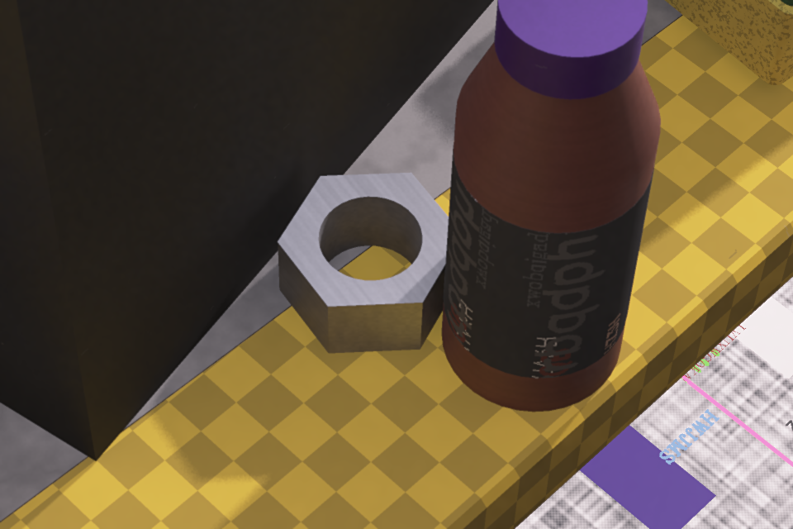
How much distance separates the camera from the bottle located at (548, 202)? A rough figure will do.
474 mm
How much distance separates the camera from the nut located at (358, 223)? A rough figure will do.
560 mm
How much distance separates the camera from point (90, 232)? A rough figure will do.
470 mm
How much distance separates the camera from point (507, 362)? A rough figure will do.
526 mm
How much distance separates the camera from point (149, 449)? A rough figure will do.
533 mm
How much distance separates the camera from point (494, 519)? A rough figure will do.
538 mm
